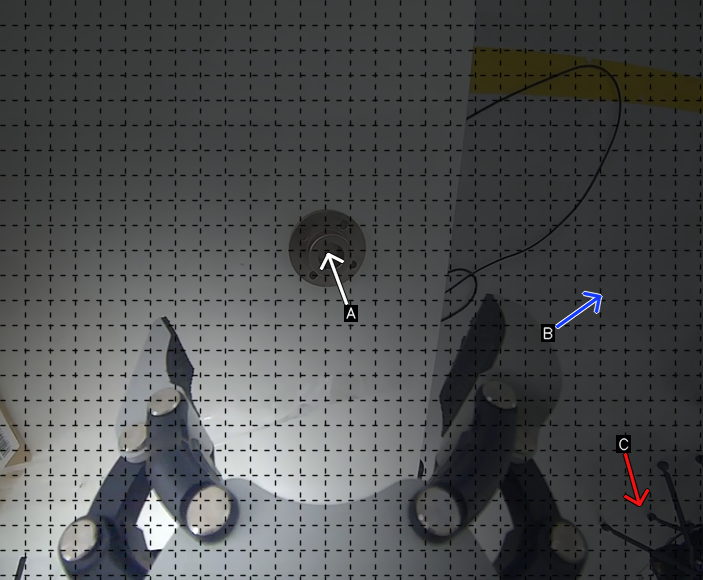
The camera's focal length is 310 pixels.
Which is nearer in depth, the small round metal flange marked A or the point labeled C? The small round metal flange marked A
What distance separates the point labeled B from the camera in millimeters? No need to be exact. ~1108 mm
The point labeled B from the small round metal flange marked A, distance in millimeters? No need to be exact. ~1271 mm
